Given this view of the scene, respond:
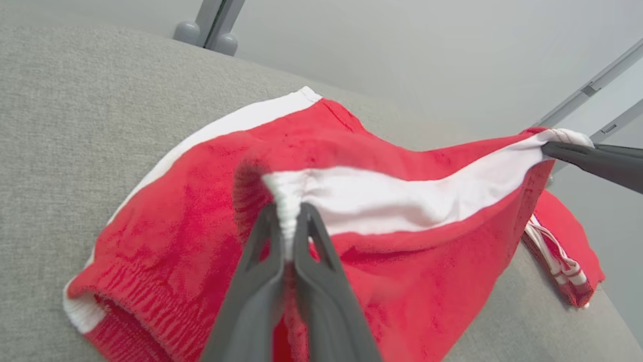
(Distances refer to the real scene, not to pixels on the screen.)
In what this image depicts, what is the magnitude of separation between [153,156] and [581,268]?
0.43 m

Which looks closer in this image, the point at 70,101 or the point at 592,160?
the point at 70,101

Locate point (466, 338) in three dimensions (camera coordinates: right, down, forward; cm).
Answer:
(10.7, 11.5, 27.4)

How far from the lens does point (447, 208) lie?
0.695ft

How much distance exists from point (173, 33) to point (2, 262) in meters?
0.56

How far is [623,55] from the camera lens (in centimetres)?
106.7

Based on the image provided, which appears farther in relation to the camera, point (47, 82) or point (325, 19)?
point (325, 19)

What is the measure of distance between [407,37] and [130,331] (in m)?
0.79

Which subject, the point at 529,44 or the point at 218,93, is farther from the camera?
the point at 529,44

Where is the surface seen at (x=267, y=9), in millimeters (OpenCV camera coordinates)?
(-94, -302, 644)

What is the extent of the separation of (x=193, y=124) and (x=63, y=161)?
0.09 metres

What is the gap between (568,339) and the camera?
0.36 metres

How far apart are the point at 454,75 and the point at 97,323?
0.94 metres

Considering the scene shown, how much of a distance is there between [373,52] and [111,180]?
2.288 ft

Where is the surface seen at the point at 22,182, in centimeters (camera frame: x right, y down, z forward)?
(-14.6, 0.1, 16.9)

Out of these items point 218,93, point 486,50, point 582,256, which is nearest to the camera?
point 218,93

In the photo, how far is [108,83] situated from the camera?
248 mm

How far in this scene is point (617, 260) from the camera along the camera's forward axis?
1.00 meters

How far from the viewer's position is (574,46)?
0.98 metres

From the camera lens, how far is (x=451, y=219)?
0.21m

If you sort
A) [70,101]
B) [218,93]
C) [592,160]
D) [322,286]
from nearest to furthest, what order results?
[322,286] → [70,101] → [592,160] → [218,93]

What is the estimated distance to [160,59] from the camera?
29.9 cm

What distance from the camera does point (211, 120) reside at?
27.5 cm
